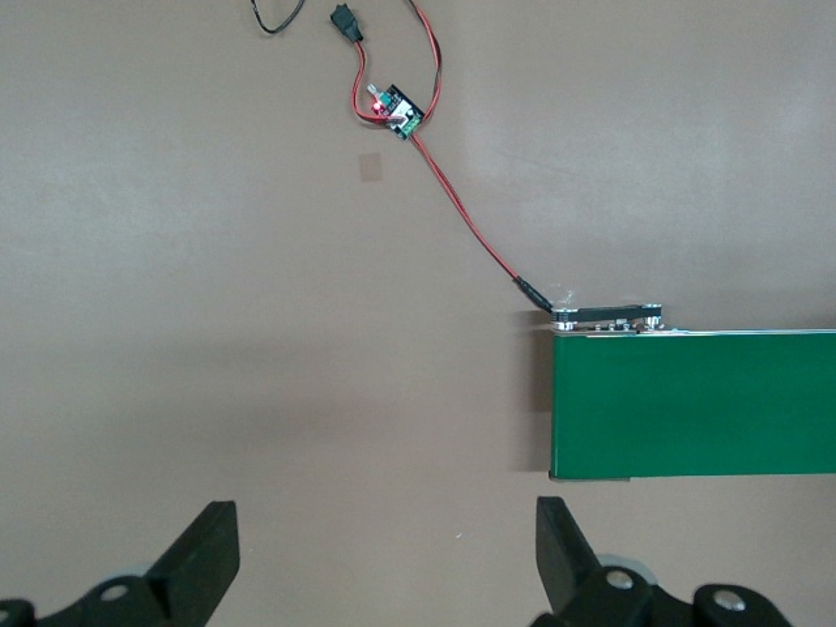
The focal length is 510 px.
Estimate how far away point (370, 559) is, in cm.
60.8
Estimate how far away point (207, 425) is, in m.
0.586
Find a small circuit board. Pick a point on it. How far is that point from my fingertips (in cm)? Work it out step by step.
Where the fingertips would meet: at (390, 510), depth ≈ 16.4 cm
Small circuit board: at (389, 103), depth ≈ 53.0 cm
Ahead = object depth − fingertip depth = 53.0 − 16.4 = 36.6 cm
Right of the fingertips ≈ -2.3 cm
Down from the fingertips ≈ -28.9 cm
Total distance = √(ahead² + right² + down²) = √(36.6² + (-2.3)² + (-28.9)²) = 46.7 cm
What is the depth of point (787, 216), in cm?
55.0
